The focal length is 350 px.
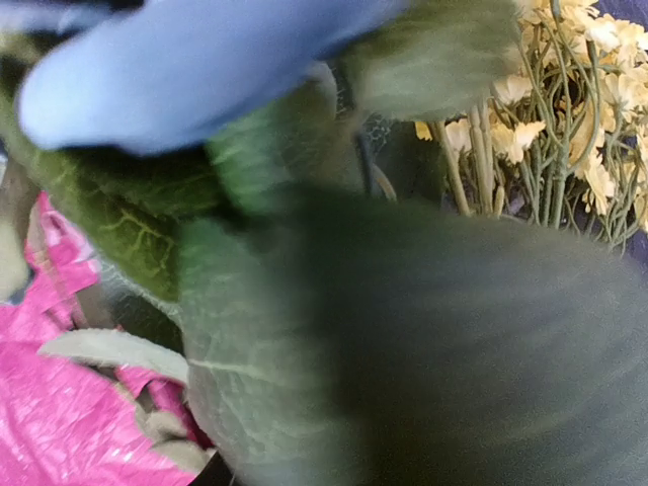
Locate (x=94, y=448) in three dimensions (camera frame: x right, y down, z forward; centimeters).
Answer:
(-10.9, 10.1, 12.6)

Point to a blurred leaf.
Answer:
(405, 344)

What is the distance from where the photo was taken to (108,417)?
12.5 centimetres

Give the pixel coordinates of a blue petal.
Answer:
(172, 71)

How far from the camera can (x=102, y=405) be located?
12.4 centimetres

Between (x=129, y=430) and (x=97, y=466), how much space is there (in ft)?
0.131

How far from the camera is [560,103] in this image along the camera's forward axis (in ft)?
0.279

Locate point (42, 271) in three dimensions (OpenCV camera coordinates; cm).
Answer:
(-12.0, 1.2, 12.0)

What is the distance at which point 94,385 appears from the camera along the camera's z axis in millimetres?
124

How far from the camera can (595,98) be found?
80 mm

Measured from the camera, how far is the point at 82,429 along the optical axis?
0.126 metres

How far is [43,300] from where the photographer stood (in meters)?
0.121

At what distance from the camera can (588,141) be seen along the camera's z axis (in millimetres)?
85
